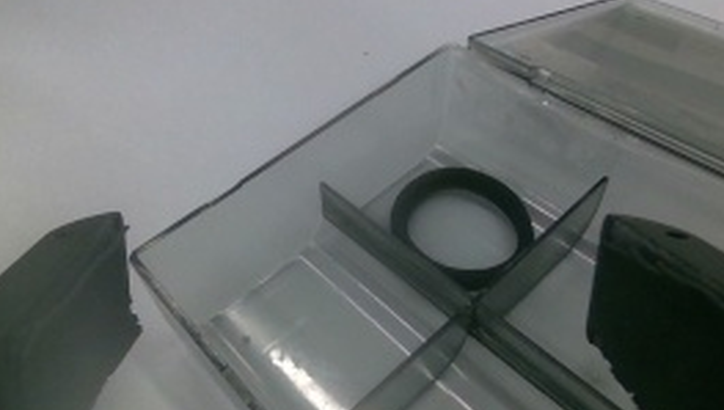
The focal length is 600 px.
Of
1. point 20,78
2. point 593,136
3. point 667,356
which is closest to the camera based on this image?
point 667,356

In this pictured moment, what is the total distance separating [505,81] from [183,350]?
128 millimetres

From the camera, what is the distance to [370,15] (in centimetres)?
29.2

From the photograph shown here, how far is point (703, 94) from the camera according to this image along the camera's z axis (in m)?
0.235

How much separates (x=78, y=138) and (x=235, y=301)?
4.58 inches

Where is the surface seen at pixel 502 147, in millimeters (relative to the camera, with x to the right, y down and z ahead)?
(46, -19, 205)

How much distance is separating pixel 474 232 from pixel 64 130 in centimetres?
17.8

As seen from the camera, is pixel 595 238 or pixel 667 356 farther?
pixel 595 238

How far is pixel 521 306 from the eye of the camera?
0.180 m

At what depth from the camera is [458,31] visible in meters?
0.276

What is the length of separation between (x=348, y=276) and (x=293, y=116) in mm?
84

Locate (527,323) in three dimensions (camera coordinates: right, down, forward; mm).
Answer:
(47, 34, 176)

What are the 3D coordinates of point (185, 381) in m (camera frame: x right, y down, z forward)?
(-0.052, 0.051, 0.170)

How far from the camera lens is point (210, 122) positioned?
0.246 meters

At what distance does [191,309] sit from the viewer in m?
0.174

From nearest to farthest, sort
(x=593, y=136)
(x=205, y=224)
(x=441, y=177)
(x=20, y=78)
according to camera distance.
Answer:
1. (x=205, y=224)
2. (x=593, y=136)
3. (x=441, y=177)
4. (x=20, y=78)

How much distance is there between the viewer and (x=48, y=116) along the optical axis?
25.7cm

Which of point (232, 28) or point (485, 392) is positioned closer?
point (485, 392)

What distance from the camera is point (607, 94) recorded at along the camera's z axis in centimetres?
23.9

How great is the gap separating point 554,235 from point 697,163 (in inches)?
1.55

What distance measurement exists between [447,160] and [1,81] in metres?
0.220

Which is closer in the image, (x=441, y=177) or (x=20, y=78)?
(x=441, y=177)

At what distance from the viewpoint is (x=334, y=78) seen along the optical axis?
260 mm
